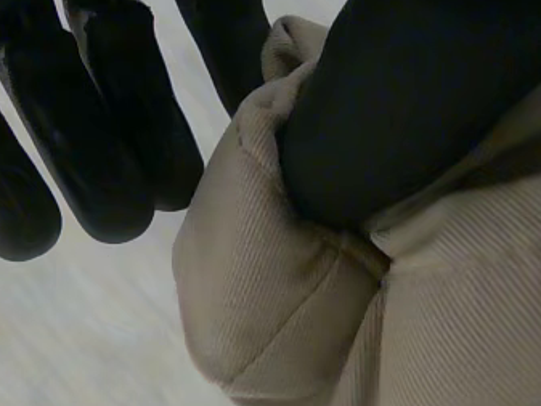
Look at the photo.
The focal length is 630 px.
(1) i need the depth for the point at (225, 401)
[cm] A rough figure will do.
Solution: about 74 centimeters
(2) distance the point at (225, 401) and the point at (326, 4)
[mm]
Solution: about 530 millimeters
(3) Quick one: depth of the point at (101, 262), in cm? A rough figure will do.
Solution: about 72 centimeters
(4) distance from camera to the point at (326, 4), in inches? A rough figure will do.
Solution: about 34 inches
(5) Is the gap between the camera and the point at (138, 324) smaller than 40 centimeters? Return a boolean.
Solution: false
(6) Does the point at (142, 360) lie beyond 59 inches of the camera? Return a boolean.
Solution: false
